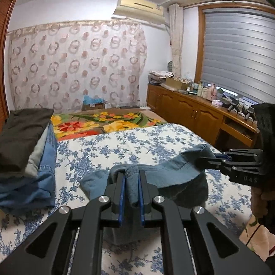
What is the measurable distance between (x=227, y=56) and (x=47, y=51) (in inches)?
99.89

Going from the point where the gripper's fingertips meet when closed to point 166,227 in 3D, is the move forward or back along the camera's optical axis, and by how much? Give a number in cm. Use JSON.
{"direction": "back", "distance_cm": 7.6}

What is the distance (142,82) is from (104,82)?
2.305 ft

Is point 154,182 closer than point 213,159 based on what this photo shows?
Yes

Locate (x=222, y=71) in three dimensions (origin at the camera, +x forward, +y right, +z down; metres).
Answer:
(1.382, 1.208, -0.939)

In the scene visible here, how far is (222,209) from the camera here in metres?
0.210

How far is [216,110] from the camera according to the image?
118.4 centimetres

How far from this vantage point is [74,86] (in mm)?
1718

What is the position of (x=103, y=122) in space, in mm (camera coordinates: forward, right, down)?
(1182, -318, -138)

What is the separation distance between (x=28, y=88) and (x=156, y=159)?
2097 mm

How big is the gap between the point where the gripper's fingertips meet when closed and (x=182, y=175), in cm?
7.7

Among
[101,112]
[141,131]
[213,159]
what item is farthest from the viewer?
[101,112]

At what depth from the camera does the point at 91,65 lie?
1.681 meters

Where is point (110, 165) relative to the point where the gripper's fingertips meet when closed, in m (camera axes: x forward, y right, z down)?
(0.183, -0.063, 0.031)

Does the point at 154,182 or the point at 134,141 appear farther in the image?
the point at 134,141

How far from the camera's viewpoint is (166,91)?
1.889 m

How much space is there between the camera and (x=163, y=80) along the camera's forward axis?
6.336 feet

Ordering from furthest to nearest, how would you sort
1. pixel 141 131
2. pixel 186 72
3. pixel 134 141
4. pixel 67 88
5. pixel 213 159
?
1. pixel 186 72
2. pixel 67 88
3. pixel 141 131
4. pixel 134 141
5. pixel 213 159

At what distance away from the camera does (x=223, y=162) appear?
5.88 inches

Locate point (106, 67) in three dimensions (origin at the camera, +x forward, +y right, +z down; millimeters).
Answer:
(1796, -477, -1105)

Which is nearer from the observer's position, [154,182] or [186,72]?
[154,182]

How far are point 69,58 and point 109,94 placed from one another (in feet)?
2.995

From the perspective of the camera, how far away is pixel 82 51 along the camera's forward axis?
58.92 inches

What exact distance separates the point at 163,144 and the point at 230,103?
1.263 m

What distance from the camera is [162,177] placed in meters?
0.144

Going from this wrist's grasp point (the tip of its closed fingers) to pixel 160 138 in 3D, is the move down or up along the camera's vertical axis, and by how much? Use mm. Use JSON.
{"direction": "up", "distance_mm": 35}

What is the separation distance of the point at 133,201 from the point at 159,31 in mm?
2669
